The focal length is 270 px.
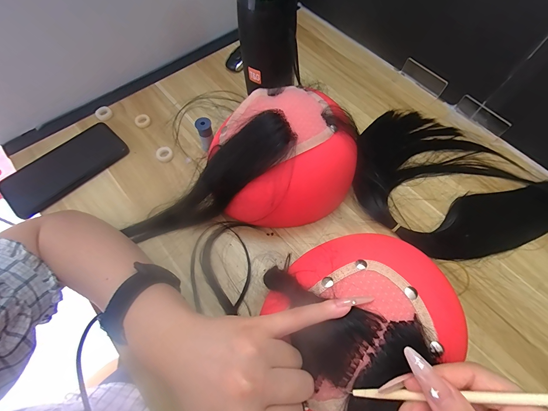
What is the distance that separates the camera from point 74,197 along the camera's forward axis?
1.247ft

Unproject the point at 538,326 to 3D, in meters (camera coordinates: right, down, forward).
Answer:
(0.302, 0.138, 0.308)

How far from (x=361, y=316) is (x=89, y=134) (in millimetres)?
456

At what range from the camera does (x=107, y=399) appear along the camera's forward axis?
0.425 metres

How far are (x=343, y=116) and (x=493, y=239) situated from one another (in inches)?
10.27

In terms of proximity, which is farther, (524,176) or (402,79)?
(402,79)

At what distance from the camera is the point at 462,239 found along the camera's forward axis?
0.349 metres

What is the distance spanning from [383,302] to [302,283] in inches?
2.54

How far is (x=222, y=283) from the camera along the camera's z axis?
32.5cm

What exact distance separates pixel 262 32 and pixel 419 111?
299 mm

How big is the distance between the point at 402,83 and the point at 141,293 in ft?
1.698

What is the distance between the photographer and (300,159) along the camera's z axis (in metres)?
0.274

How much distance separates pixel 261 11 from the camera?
11.48 inches

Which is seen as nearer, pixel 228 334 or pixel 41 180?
pixel 228 334

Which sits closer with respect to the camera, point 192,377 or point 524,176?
point 192,377

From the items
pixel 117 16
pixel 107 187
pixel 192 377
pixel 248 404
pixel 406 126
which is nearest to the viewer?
pixel 248 404

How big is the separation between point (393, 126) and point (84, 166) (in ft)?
1.609

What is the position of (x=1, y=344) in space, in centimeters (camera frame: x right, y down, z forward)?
(-19.6, 10.0, 19.4)

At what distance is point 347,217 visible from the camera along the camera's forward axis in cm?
36.2

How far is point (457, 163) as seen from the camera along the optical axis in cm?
41.0

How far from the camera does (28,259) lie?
23.9cm

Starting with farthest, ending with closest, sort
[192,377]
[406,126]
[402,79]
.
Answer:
[402,79], [406,126], [192,377]

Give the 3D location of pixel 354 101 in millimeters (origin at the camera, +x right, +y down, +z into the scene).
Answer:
(135, -175, 453)
